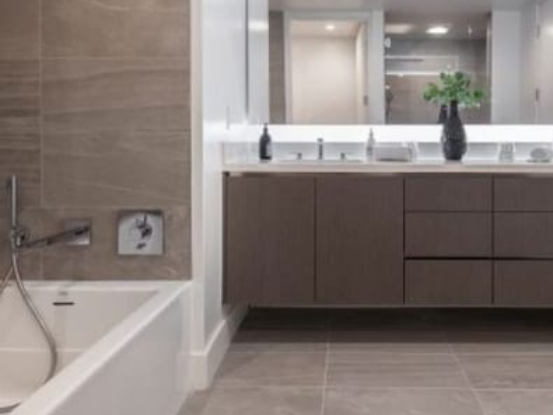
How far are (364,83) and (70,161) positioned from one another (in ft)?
5.38

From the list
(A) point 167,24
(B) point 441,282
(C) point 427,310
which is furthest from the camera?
(C) point 427,310

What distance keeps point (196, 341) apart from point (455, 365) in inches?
40.8

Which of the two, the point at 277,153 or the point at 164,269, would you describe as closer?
the point at 164,269

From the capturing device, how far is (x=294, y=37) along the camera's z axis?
3206mm

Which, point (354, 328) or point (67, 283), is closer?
point (67, 283)

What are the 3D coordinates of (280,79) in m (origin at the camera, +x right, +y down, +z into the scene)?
(0.02, -0.70, 3.21)

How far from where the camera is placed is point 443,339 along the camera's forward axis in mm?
2695

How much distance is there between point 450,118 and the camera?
2.91m

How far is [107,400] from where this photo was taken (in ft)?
4.56

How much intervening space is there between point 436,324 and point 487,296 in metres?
0.46

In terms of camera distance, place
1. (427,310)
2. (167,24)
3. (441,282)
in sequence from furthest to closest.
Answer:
1. (427,310)
2. (441,282)
3. (167,24)

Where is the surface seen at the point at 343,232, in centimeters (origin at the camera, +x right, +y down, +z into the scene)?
(30, 11, 258)

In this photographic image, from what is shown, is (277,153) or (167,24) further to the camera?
(277,153)

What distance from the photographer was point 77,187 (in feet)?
7.31

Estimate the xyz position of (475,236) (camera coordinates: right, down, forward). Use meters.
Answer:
(0.87, 0.13, 2.53)

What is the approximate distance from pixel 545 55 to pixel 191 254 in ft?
7.35

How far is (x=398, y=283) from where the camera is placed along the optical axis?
2566 mm

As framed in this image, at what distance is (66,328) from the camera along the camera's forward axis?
2134 mm

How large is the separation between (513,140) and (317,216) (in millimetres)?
1290

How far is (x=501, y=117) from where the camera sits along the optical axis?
10.2ft

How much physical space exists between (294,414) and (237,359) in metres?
0.59

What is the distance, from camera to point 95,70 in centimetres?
219
